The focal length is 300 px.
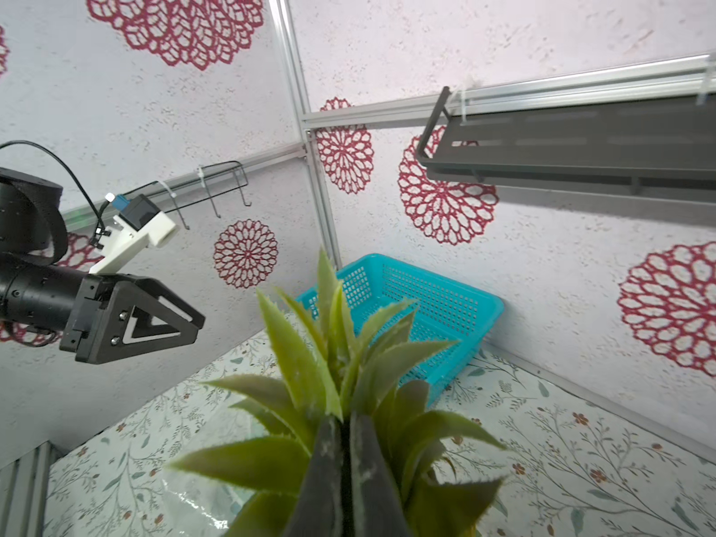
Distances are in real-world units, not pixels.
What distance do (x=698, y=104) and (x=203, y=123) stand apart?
0.744 metres

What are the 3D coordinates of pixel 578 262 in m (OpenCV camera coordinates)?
(0.325, -0.009, 0.458)

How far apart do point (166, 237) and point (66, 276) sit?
0.085 meters

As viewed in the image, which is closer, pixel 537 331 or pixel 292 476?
pixel 292 476

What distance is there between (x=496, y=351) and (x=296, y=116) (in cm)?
68.3

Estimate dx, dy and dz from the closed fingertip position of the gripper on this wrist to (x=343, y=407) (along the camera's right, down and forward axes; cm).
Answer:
(-0.1, -0.8, 0.0)

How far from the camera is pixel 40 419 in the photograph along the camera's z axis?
1.872ft

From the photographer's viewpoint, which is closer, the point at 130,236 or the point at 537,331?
the point at 130,236

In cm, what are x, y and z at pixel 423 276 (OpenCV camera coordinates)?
(14.1, 1.6, 66.3)

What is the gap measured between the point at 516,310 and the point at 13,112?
0.893 meters

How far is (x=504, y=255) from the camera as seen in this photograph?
0.537 metres

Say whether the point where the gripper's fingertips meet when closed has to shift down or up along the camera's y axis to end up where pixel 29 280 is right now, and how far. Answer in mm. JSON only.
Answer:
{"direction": "up", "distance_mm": 39}

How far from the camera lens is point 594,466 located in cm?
41.0

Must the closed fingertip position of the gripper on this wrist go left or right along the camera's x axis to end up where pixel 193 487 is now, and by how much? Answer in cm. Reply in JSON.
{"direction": "left", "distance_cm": 25.5}

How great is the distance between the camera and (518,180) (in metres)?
0.365

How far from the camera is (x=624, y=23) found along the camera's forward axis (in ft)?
1.048

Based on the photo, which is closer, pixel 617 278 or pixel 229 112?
pixel 617 278

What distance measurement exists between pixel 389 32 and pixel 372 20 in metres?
0.046

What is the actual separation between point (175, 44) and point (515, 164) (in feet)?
2.115

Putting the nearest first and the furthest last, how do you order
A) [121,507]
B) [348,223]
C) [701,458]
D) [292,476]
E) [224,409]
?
[292,476] → [701,458] → [121,507] → [224,409] → [348,223]

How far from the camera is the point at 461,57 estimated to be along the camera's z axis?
0.446m

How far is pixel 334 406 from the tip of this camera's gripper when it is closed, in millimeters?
9

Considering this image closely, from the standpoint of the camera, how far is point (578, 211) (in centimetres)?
43.0

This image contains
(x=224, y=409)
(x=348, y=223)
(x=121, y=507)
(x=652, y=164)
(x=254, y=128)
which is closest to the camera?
(x=652, y=164)

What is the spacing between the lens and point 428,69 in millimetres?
487

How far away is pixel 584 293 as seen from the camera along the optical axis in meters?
0.471

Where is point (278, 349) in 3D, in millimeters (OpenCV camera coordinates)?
(-29, 27, 109)
